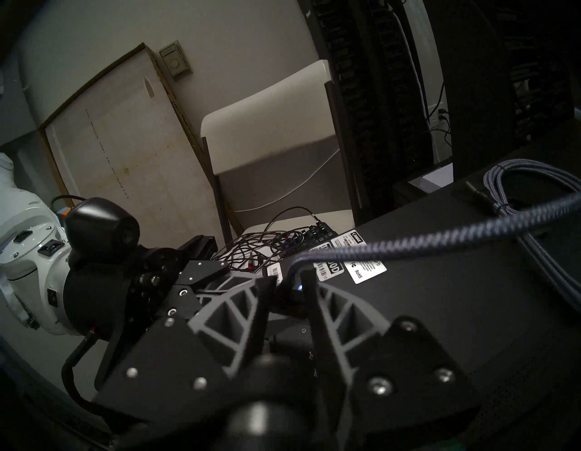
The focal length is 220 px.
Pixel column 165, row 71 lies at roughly 30 inches from the camera.
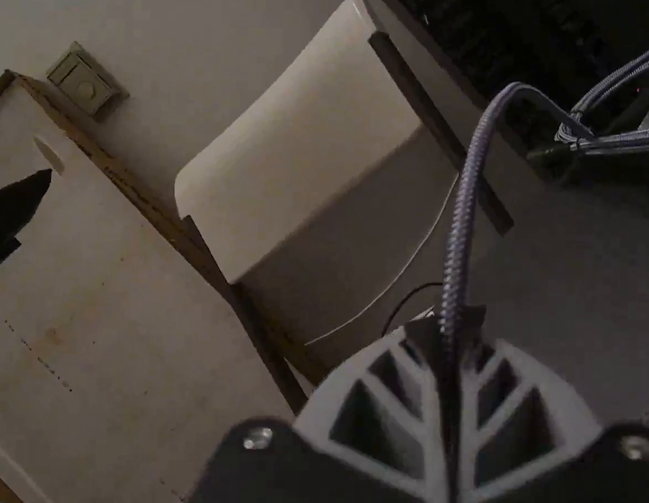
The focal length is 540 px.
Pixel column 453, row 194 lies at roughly 47 inches from the camera.
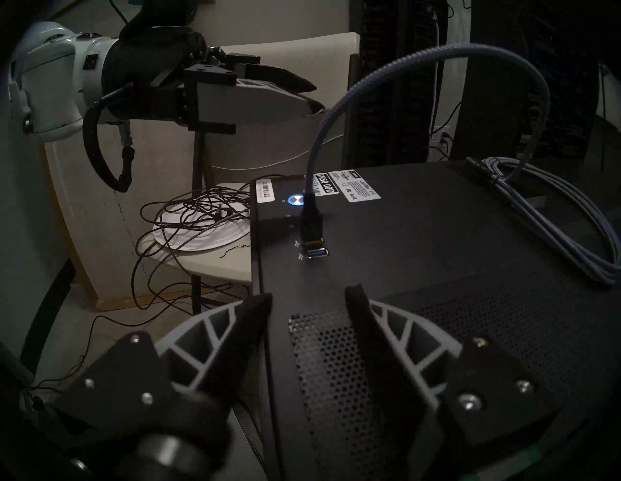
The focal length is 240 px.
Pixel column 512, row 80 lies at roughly 11 inches from the camera.
